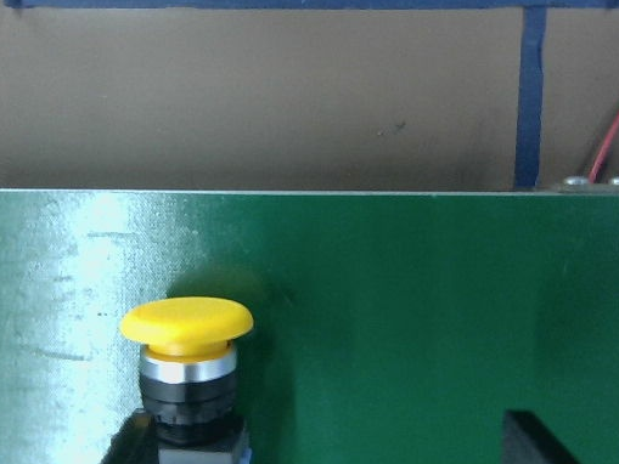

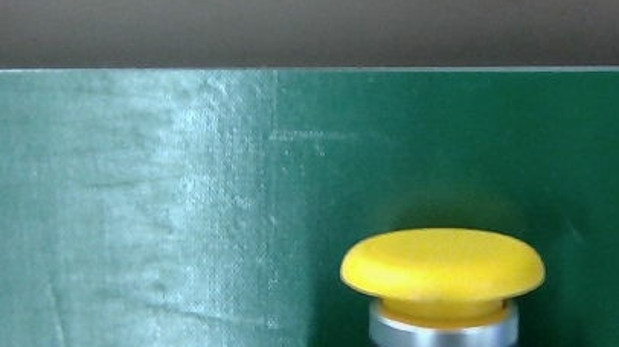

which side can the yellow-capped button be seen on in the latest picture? right
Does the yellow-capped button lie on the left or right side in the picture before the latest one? left
